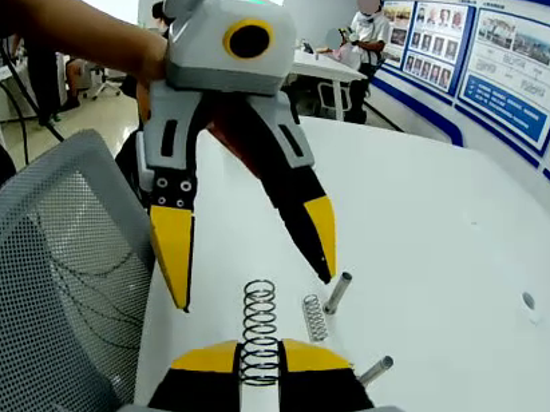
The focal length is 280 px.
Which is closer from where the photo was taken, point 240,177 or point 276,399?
point 276,399

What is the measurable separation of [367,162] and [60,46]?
2.006 feet

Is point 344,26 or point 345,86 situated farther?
point 344,26

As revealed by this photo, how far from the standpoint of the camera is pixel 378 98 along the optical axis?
386.6cm

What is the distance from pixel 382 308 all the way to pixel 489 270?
26.2 cm

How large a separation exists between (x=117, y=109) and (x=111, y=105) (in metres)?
0.20

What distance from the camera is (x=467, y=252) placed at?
0.42 m

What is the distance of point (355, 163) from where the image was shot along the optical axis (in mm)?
604

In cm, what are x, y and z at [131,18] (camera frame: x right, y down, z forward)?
(-215.5, -290.6, 321.9)

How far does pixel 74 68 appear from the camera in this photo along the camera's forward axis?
94.13 inches

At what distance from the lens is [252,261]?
33.3 centimetres

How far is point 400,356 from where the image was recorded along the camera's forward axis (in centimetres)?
25.2

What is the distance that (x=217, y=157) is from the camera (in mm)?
531

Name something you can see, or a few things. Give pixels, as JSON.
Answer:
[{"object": "thin coiled steel spring", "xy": [257, 321]}]

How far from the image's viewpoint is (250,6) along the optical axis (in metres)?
0.12

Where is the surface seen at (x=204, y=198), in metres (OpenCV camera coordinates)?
(-0.107, -0.011, 0.417)

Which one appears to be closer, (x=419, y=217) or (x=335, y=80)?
(x=419, y=217)

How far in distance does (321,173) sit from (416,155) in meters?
0.38
